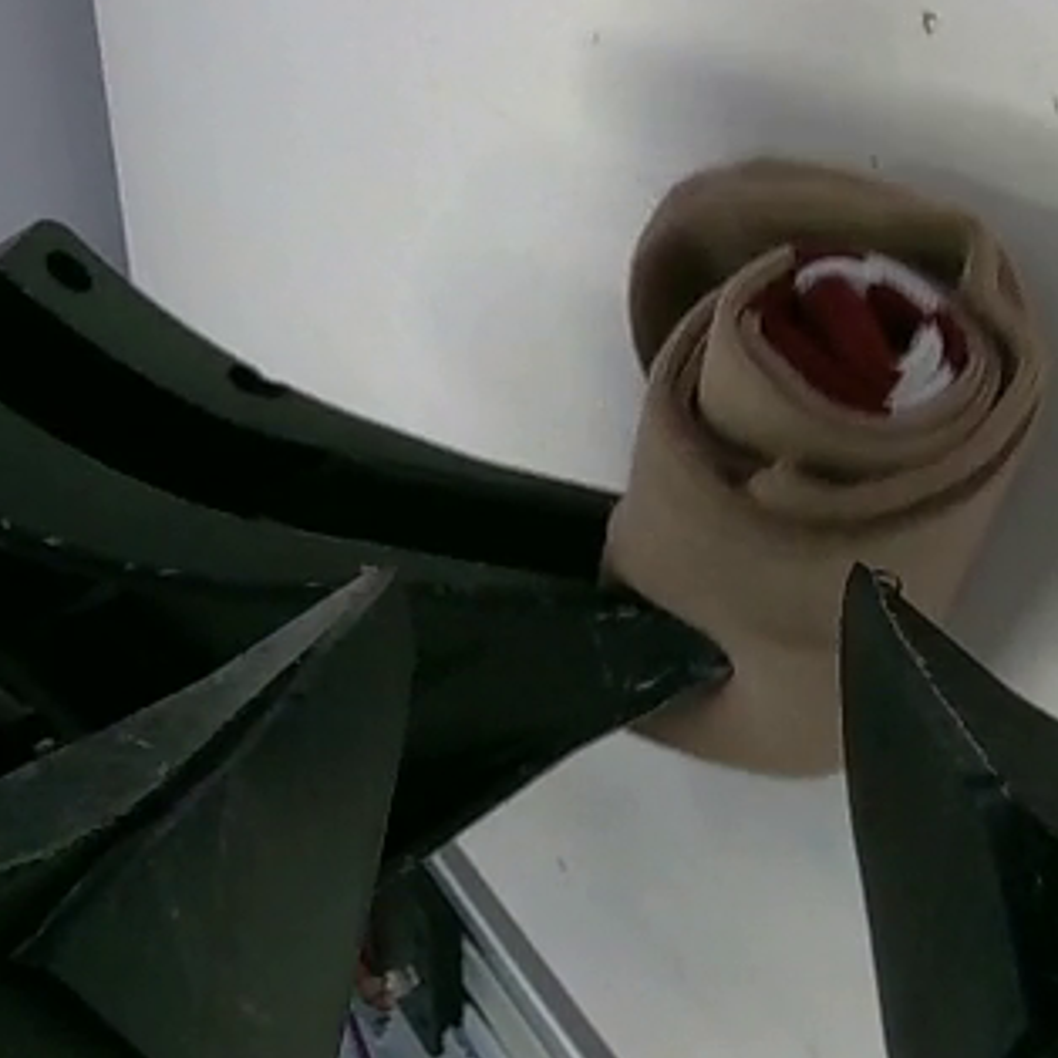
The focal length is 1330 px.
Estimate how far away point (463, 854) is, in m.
0.425
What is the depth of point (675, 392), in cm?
17.3
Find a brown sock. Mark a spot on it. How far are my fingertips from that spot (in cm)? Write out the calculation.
Where the fingertips would meet: pixel (620, 609), depth ≈ 14.9 cm
Brown sock: pixel (769, 486), depth ≈ 16.4 cm
Ahead = object depth − fingertip depth = 16.4 − 14.9 = 1.5 cm
Right of the fingertips ≈ 1.8 cm
Down from the fingertips ≈ -1.3 cm
Distance = √(ahead² + right² + down²) = √(1.5² + 1.8² + (-1.3)²) = 2.7 cm
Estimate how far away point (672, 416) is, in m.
0.171
